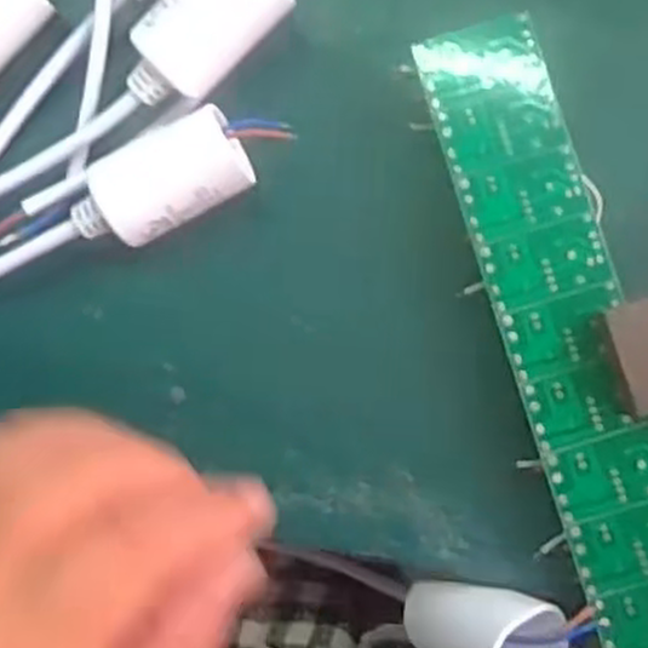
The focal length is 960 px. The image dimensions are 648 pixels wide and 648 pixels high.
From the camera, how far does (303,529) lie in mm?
289

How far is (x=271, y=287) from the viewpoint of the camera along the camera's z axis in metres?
0.297

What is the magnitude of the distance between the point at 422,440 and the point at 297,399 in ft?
0.131

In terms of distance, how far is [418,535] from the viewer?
0.287 meters

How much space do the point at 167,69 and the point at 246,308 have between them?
2.96 inches

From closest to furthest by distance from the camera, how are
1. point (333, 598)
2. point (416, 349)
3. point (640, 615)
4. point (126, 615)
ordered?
1. point (126, 615)
2. point (640, 615)
3. point (416, 349)
4. point (333, 598)

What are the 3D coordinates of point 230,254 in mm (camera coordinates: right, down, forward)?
(-29, -22, 300)

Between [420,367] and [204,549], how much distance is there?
0.093 metres

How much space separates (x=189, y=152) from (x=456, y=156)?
3.02 inches

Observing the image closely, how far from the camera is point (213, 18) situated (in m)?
0.277

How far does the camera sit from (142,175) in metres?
0.277

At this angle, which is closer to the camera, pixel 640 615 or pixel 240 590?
pixel 240 590

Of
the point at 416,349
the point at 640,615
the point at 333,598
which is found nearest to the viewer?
the point at 640,615

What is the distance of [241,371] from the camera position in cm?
29.8

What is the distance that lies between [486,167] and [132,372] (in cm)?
12.6

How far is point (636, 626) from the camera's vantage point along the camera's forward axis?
26.4 centimetres

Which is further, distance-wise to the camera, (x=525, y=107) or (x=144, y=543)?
(x=525, y=107)

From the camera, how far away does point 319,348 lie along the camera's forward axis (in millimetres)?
294

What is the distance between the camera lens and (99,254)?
303 mm

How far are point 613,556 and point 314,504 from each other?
8.7cm

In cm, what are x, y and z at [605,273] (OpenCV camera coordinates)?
(8.0, -1.5, 27.0)

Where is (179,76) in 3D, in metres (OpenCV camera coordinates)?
(-0.042, -0.073, 0.281)

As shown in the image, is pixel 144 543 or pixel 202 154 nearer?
pixel 144 543
